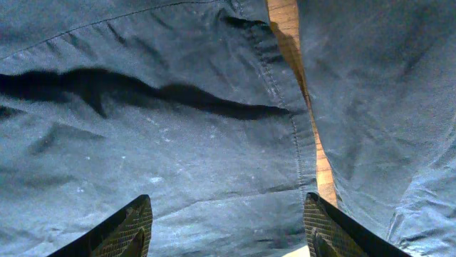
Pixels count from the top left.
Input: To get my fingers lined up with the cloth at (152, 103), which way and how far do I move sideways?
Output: 1.8 inches to the left
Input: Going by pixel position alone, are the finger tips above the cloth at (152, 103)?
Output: no
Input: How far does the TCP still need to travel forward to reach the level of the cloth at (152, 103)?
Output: about 2.6 inches
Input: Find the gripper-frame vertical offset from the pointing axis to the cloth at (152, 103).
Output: 1.0 inches up
